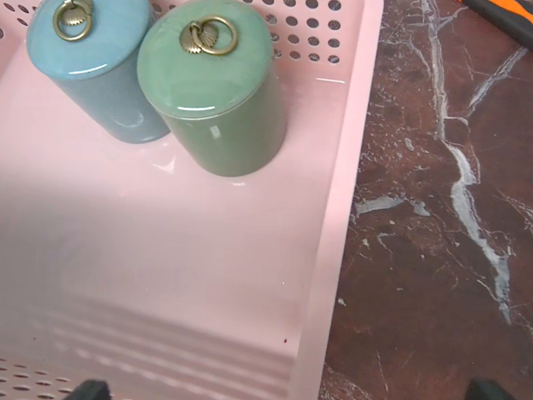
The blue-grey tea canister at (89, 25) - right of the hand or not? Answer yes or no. No
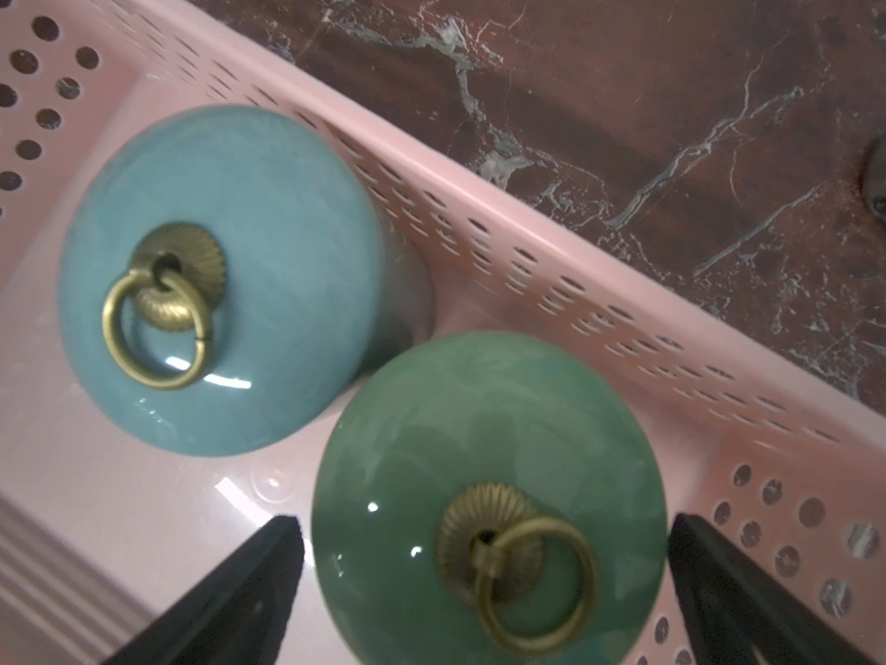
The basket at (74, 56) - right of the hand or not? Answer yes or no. No
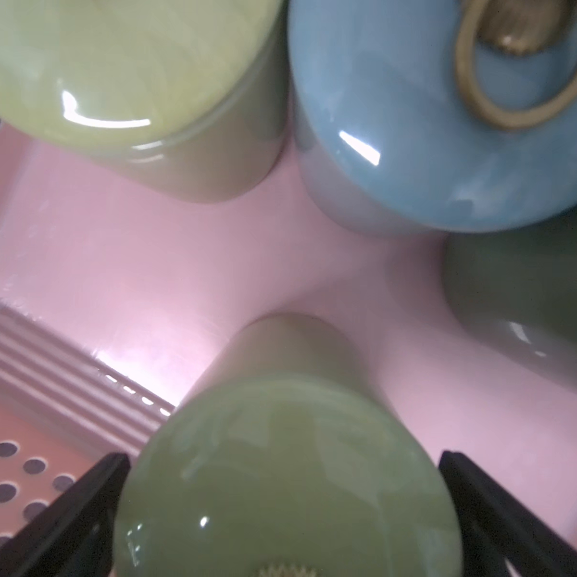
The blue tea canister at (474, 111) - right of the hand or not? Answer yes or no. Yes
